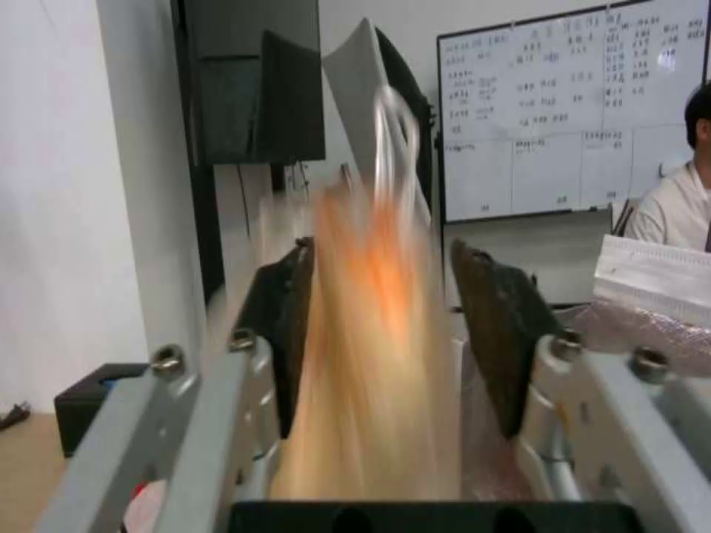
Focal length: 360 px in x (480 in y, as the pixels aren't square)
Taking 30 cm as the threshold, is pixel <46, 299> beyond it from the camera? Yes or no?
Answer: yes
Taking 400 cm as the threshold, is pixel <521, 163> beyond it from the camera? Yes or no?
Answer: no
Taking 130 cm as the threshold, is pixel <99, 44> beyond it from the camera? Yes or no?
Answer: no
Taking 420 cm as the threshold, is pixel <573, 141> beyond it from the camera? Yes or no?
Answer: no
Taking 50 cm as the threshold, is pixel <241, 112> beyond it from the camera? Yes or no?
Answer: yes
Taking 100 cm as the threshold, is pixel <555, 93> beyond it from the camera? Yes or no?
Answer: yes
